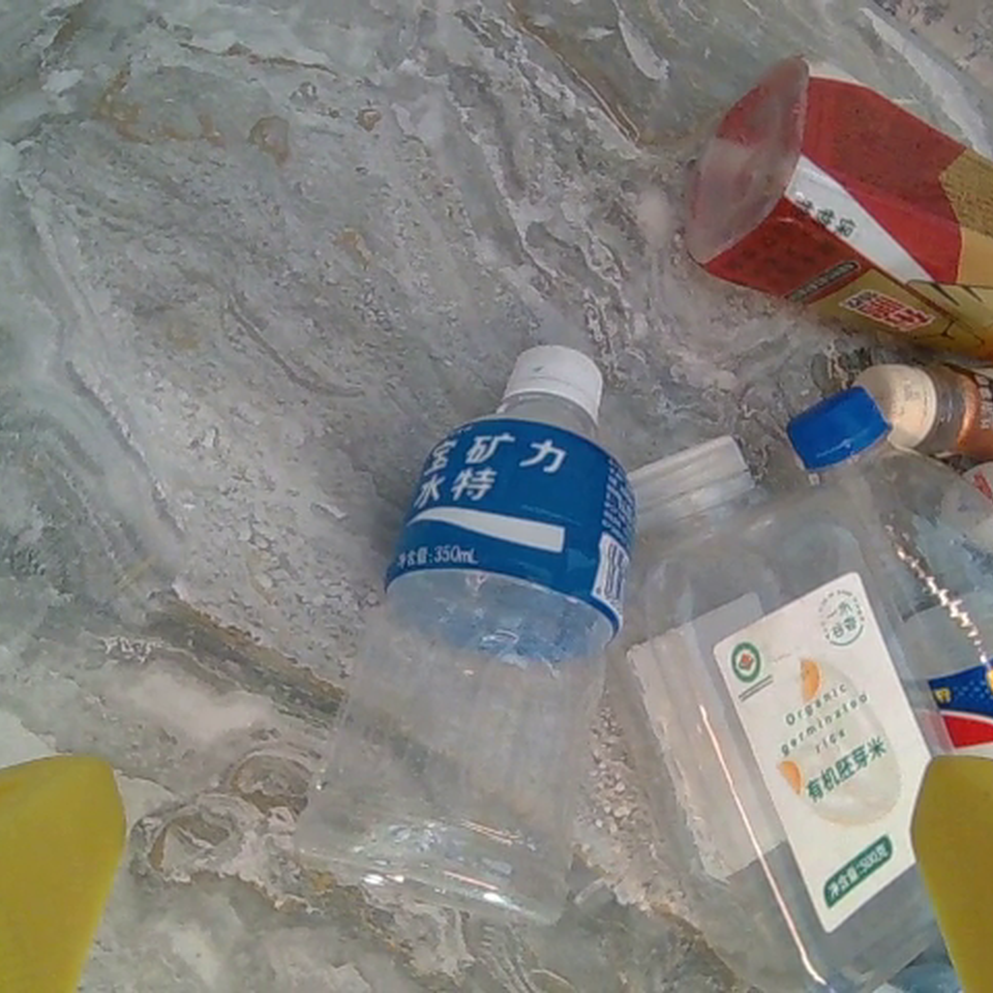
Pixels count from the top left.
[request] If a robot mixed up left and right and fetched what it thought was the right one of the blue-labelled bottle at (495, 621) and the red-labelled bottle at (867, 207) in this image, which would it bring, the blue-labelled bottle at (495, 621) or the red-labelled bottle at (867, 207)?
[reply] the blue-labelled bottle
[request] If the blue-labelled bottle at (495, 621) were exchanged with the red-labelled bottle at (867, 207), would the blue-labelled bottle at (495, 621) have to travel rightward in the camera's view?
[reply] yes
